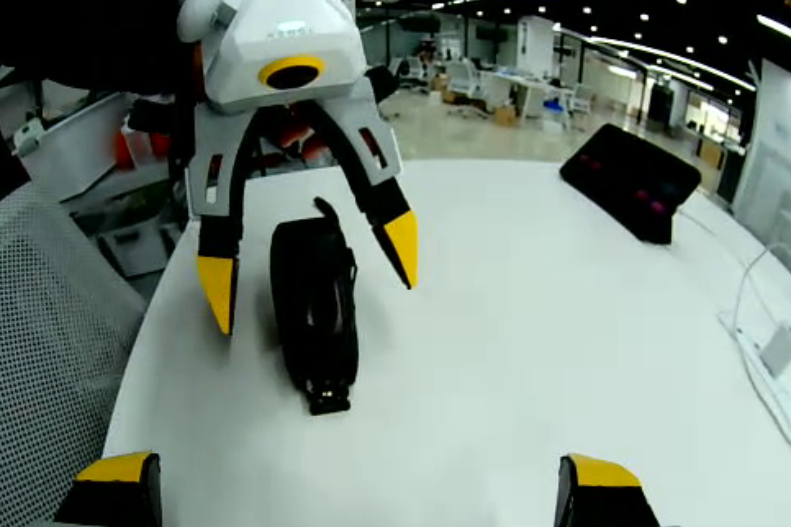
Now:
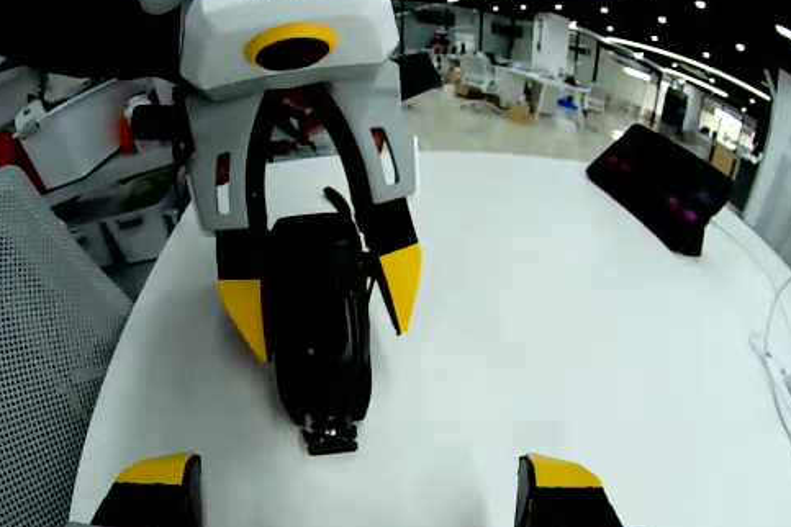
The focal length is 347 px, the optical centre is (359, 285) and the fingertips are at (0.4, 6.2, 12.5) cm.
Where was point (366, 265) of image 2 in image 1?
[350, 257]
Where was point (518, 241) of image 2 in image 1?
[491, 237]
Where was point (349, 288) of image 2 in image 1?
[338, 274]
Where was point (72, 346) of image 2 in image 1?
[90, 346]
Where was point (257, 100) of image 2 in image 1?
[253, 111]
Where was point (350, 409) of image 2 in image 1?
[344, 375]
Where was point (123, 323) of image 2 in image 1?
[139, 325]
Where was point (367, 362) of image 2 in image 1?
[354, 334]
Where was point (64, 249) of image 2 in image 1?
[87, 258]
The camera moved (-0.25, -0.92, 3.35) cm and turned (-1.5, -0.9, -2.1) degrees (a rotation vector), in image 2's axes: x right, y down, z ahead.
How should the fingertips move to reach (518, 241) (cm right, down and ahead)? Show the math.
Same point in image 1: (491, 237)
Lens distortion: too large to triangulate
Depth by eye: about 29.7 cm
Right of the camera: about 14.7 cm
Down from the camera: about -4.1 cm
From the fingertips = (right, down, depth) - fingertips = (14.7, -4.1, 29.7) - (0.4, 6.2, 12.5) = (14.3, -10.3, 17.2) cm
Between the fingers? no
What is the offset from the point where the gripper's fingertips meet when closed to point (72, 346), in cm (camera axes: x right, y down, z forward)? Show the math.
Same point in image 1: (90, 346)
Lens distortion: too large to triangulate
Depth by eye: about 18.8 cm
Right of the camera: about -21.0 cm
Down from the camera: about 4.5 cm
From the fingertips = (right, down, depth) - fingertips = (-21.0, 4.5, 18.8) - (0.4, 6.2, 12.5) = (-21.4, -1.7, 6.3) cm
Between the fingers? no
